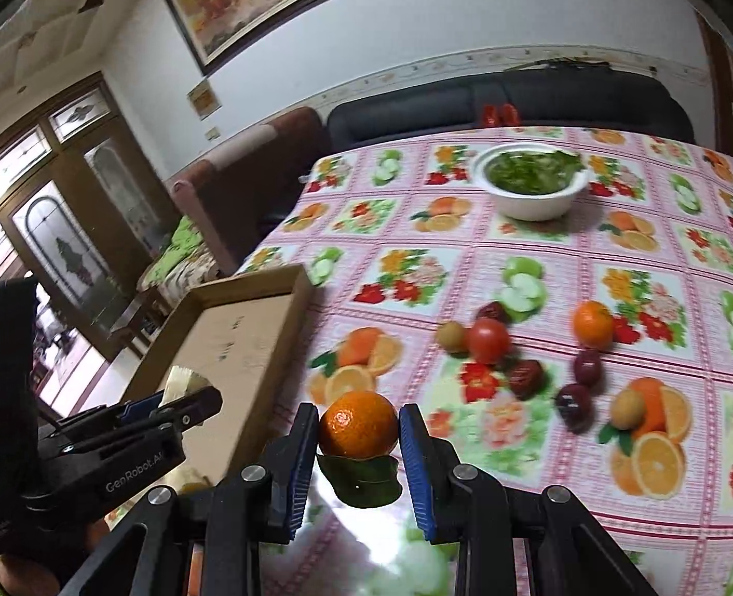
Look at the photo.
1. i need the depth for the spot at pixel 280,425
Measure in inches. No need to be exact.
about 10 inches
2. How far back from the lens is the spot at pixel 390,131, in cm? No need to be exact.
about 142 centimetres
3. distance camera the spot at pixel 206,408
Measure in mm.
about 176 millimetres
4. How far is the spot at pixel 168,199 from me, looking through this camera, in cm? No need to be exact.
about 283 centimetres
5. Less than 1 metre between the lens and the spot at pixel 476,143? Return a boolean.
true
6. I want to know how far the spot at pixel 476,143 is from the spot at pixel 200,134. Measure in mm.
about 2633 millimetres
